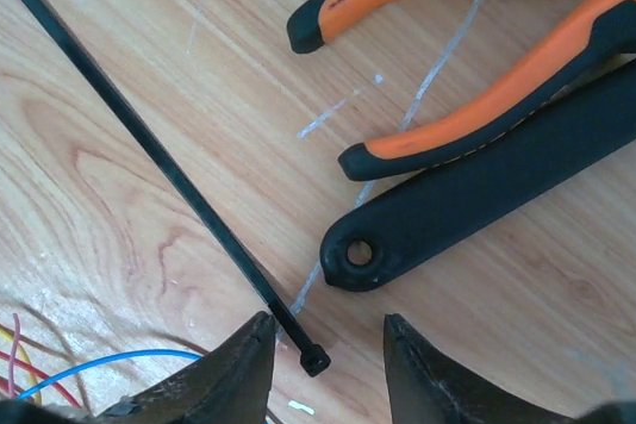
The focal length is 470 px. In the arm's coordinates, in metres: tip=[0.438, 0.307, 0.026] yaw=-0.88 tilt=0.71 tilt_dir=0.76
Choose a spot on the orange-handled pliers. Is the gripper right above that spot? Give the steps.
Orange-handled pliers: pixel (633, 16)
Spot straight below the gripper: (312, 319)
Gap right in the image ≈ 0.081 m
Gap up in the image ≈ 0.085 m
Image right, in the arm's axes = (cos(yaw), sin(yaw)) = (cos(-0.88), sin(-0.88)) = (0.637, -0.771)
Image up, in the arm's axes = (-sin(yaw), cos(yaw)) = (0.771, 0.637)
Move = gap right × image right + gap up × image up = 0.081 × (0.637, -0.771) + 0.085 × (0.771, 0.637) = (0.117, -0.008) m
New position = tip + move = (0.438, 0.307) + (0.117, -0.008) = (0.555, 0.299) m
Distance to move = √(0.117² + (-0.008)²) = 0.117 m
Lined up (within 0.02 m)? 0.117 ≥ 0.02, so no
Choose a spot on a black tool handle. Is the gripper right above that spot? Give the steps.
Black tool handle: pixel (451, 200)
Spot straight below the gripper: (312, 319)
Gap right in the image ≈ 0.042 m
Gap up in the image ≈ 0.039 m
Image right, in the arm's axes = (cos(yaw), sin(yaw)) = (cos(-0.88), sin(-0.88)) = (0.637, -0.771)
Image up, in the arm's axes = (-sin(yaw), cos(yaw)) = (0.771, 0.637)
Move = gap right × image right + gap up × image up = 0.042 × (0.637, -0.771) + 0.039 × (0.771, 0.637) = (0.057, -0.008) m
New position = tip + move = (0.438, 0.307) + (0.057, -0.008) = (0.495, 0.299) m
Distance to move = √(0.057² + (-0.008)²) = 0.058 m
Lined up (within 0.02 m)? 0.058 ≥ 0.02, so no
